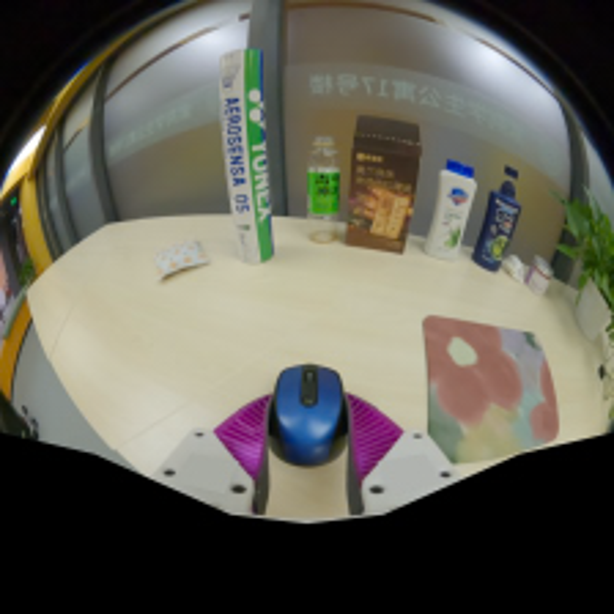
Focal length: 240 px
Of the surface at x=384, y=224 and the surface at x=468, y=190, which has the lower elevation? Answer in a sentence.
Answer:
Of the surface at x=384, y=224 and the surface at x=468, y=190, the surface at x=384, y=224 is lower.
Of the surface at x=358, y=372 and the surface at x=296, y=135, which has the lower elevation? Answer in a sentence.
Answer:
The one that's lower is the surface at x=358, y=372.
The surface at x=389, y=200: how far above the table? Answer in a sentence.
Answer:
Measured up from the table, the surface at x=389, y=200 is at 10.6cm.
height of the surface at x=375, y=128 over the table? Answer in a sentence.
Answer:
Relative to the table, the height of the surface at x=375, y=128 is 23.4cm.
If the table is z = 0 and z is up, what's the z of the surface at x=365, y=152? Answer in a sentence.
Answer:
The surface at x=365, y=152 is 18.8cm above the table.
